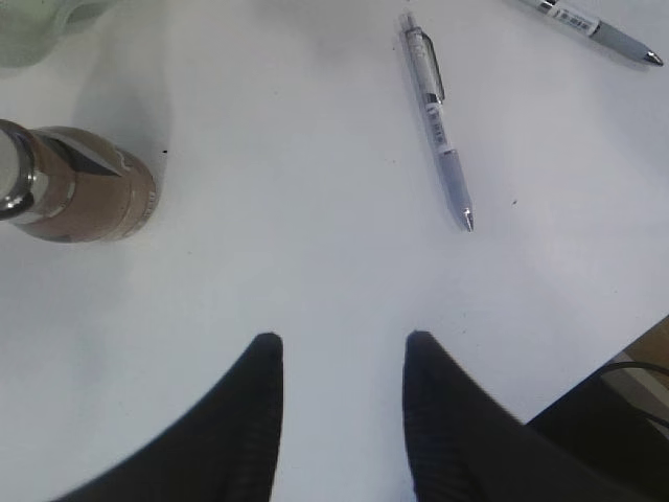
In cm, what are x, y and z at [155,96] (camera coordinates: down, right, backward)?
(-8.7, -11.5, -33.1)

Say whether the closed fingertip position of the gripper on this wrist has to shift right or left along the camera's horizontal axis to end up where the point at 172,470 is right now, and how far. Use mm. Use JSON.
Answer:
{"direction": "left", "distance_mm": 23}

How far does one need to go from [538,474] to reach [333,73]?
30.9 cm

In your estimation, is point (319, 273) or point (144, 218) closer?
point (144, 218)

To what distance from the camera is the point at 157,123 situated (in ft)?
1.087

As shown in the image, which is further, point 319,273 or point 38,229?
point 319,273

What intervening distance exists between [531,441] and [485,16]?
33.6 centimetres

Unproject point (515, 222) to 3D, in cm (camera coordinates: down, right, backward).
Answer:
(-0.8, 12.4, -35.4)

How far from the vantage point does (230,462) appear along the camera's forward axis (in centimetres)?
6.9

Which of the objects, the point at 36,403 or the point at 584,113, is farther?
the point at 584,113

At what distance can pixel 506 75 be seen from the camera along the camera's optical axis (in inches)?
13.89

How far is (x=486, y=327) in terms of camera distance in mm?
353

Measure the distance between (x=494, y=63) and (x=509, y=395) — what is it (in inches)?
8.95

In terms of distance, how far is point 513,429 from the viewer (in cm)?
7.9

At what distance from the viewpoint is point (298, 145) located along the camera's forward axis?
0.340m

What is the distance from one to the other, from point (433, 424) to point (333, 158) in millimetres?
265

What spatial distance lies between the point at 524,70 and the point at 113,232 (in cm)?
28.3

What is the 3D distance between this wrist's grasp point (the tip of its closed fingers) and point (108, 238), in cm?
21.6

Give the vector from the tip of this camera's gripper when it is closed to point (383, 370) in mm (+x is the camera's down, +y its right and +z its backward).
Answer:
(61, 30, -226)

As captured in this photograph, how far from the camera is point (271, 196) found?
0.339 metres

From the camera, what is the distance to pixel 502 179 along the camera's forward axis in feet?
1.159

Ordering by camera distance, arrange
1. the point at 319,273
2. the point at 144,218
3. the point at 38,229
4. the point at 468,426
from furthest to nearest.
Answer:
the point at 319,273, the point at 144,218, the point at 38,229, the point at 468,426

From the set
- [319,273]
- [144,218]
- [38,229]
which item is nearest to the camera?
[38,229]

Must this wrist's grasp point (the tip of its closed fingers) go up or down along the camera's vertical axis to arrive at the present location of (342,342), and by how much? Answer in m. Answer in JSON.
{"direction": "down", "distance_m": 0.041}

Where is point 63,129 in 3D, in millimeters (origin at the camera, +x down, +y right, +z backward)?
(-49, -127, -242)

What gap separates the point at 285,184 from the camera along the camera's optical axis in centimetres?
33.9

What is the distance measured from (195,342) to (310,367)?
0.077 m
